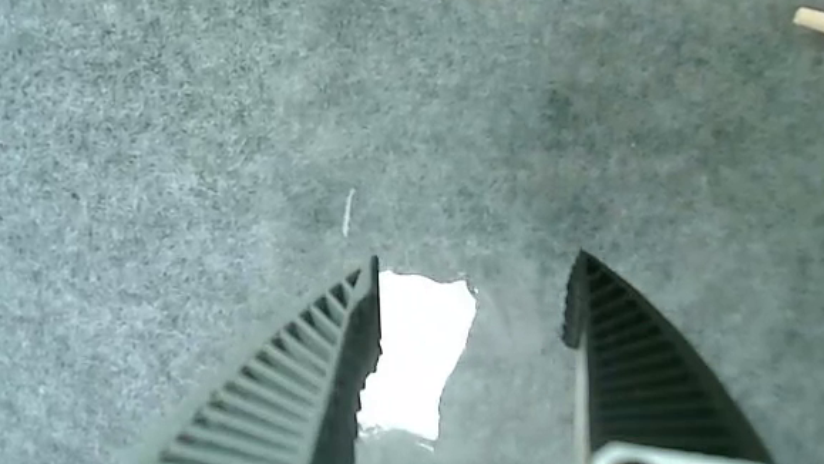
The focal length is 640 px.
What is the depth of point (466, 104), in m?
0.178
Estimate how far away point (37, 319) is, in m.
0.208
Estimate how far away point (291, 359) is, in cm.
9.9
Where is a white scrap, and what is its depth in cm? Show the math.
Position in the image: (417, 350)
Opposite edges: (405, 431), (430, 278)
Size in the image = √((430 - 405)² + (431 - 278)²) = 155 px
Physical size ≈ 4.6 cm
Distance from the camera = focal length × physical size / size in the image = 640 × 4.6 / 155 = 19.0 cm
